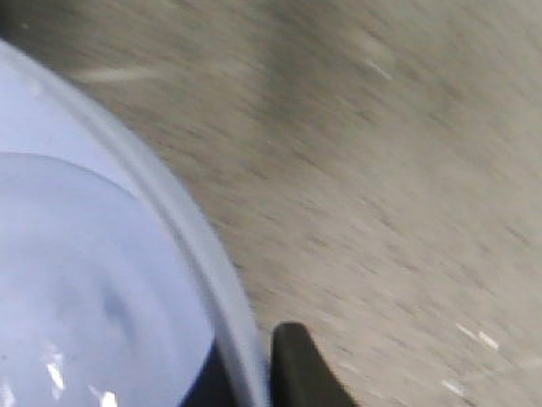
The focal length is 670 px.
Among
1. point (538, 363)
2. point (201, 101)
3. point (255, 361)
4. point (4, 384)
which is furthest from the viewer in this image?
point (201, 101)

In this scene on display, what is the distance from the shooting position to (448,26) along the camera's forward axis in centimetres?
24.6

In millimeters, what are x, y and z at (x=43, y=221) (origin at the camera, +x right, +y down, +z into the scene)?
(-48, 4, 141)

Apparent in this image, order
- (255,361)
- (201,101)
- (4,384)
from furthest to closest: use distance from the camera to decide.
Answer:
(201,101) → (4,384) → (255,361)

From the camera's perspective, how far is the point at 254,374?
0.096m

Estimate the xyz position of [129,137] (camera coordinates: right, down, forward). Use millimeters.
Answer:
(-27, -12, 125)

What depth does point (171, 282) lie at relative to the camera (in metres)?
0.139

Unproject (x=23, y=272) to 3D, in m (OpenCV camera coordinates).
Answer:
(-0.053, 0.015, 0.144)

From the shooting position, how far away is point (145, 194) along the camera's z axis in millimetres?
119

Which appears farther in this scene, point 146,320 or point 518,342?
point 518,342

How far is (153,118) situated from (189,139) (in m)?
0.018

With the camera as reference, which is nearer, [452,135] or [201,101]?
[452,135]

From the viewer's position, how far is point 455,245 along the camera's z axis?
0.238 m

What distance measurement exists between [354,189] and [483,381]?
8.0 cm

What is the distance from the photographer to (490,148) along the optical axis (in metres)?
0.239

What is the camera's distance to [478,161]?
0.240m

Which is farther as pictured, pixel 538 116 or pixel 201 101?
pixel 201 101

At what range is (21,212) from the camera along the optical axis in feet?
0.465

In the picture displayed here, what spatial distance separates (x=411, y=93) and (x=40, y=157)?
152 mm

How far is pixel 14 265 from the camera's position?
0.144 metres

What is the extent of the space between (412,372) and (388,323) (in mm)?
19

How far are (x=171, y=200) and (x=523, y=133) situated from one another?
0.523 ft

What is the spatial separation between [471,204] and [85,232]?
14.8 centimetres
